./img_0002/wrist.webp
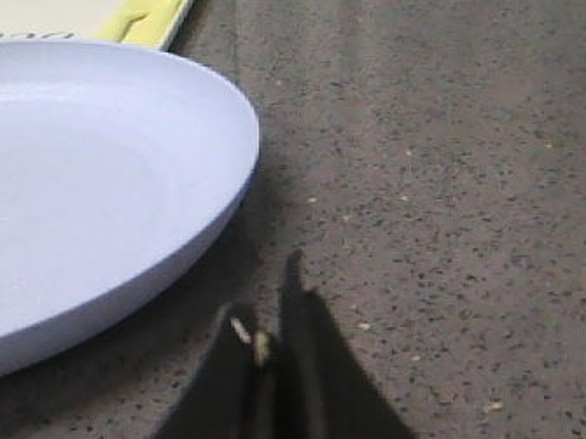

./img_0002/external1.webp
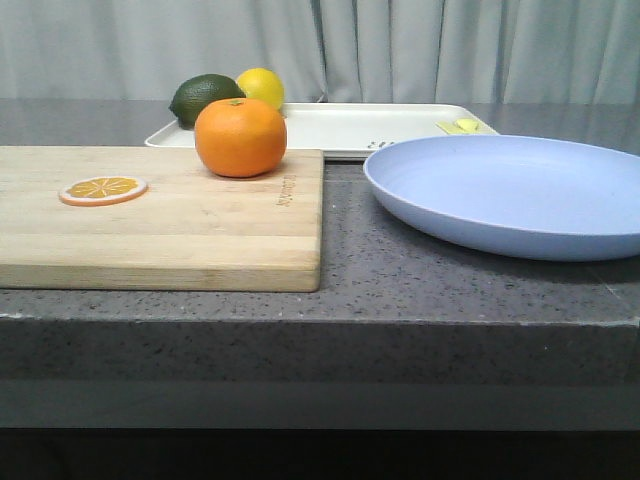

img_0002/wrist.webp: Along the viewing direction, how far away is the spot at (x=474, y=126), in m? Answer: 0.366
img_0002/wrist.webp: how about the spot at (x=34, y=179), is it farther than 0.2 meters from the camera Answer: yes
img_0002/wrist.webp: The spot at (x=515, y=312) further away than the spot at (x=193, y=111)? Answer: no
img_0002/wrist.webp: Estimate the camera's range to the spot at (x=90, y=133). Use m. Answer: 0.357
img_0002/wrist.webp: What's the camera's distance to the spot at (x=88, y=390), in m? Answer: 0.235
